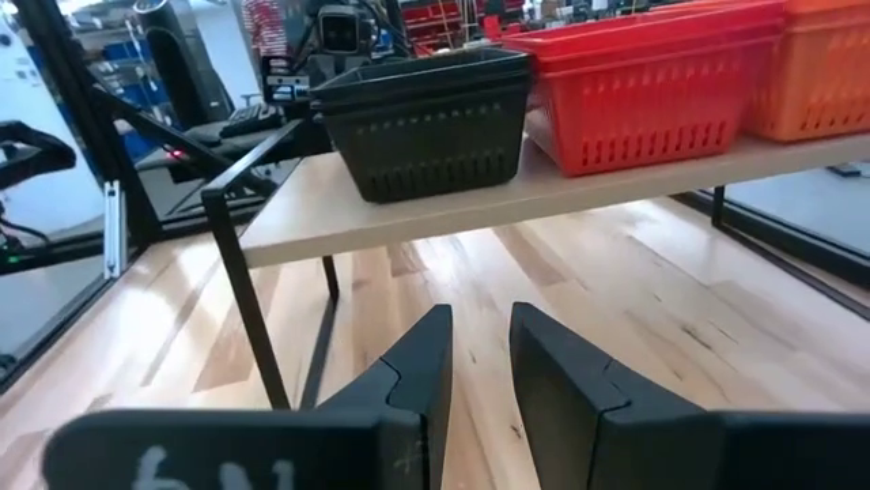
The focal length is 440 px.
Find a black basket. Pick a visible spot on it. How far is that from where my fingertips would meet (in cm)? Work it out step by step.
Where the fingertips would meet: pixel (478, 321), depth ≈ 10.9 cm
Black basket: pixel (422, 115), depth ≈ 22.1 cm
Ahead = object depth − fingertip depth = 22.1 − 10.9 = 11.2 cm
Right of the fingertips ≈ -1.8 cm
Down from the fingertips ≈ -8.5 cm
Straight-line distance = √(ahead² + right² + down²) = √(11.2² + (-1.8)² + (-8.5)²) = 14.2 cm
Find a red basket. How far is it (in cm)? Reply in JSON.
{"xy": [639, 100], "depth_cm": 22.6}
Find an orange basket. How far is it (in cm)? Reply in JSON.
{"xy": [810, 97], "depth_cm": 23.4}
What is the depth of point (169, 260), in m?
0.638
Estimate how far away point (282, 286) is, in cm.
50.9
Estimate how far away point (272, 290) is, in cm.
50.2
